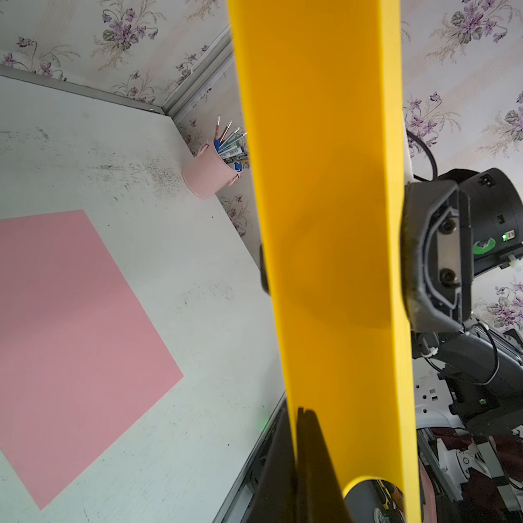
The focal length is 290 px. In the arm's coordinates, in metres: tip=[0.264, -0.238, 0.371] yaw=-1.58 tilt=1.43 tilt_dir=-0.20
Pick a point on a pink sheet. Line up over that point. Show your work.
Pink sheet: pixel (15, 291)
Going straight down, the gripper lands at: (300, 423)
Gap right in the image: about -0.087 m
Gap up in the image: about 0.204 m
Image right, in the arm's axes = (cos(yaw), sin(yaw)) = (cos(-1.58), sin(-1.58)) = (-0.009, -1.000)
Image up, in the arm's axes = (-sin(yaw), cos(yaw)) = (1.000, -0.009)
Move = gap right * image right + gap up * image up = -0.087 * (-0.009, -1.000) + 0.204 * (1.000, -0.009) = (0.205, 0.085) m
Target = tip + move = (0.264, -0.238) + (0.205, 0.085) = (0.469, -0.153) m
Distance to move = sqrt(0.205^2 + 0.085^2) = 0.222 m
Lined up before the move (within 0.02 m)? 0.222 >= 0.02, so no
